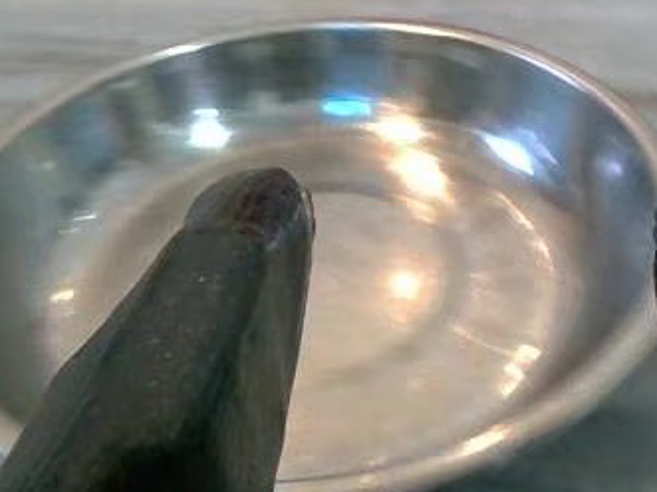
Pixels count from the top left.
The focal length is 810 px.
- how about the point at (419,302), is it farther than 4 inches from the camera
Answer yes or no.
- Yes
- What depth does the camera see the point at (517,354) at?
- About 6.4 inches
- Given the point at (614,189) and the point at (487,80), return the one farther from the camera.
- The point at (487,80)
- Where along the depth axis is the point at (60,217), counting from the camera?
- About 7.9 inches
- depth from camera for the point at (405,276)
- About 7.4 inches
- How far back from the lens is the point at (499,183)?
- About 7.7 inches
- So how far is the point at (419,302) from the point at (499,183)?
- About 1.5 inches
